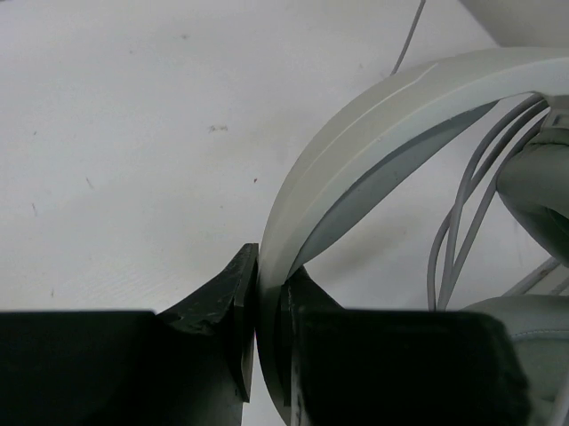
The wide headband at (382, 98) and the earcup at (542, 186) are eight centimetres apart.
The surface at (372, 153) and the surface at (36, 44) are fifty-seven centimetres apart.
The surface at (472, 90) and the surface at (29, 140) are fifty centimetres apart.
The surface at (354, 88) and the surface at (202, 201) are thirty centimetres apart.
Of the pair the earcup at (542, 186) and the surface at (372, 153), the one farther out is the earcup at (542, 186).
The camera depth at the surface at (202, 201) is forty-four centimetres.
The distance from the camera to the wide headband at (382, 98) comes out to nine centimetres.
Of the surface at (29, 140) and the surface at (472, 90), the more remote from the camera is the surface at (29, 140).
